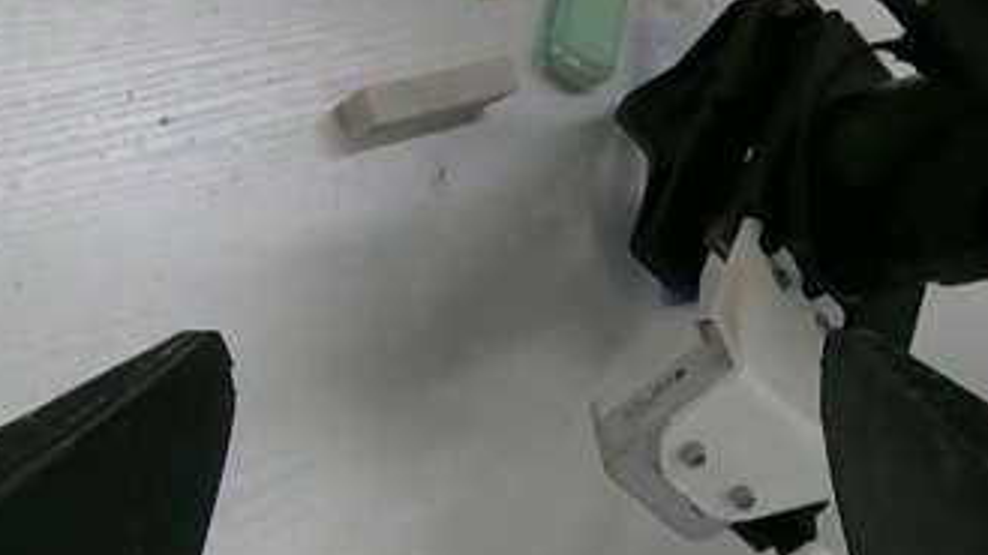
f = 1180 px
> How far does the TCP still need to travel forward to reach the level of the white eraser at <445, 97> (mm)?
177
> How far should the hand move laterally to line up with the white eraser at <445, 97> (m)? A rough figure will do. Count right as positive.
-0.03
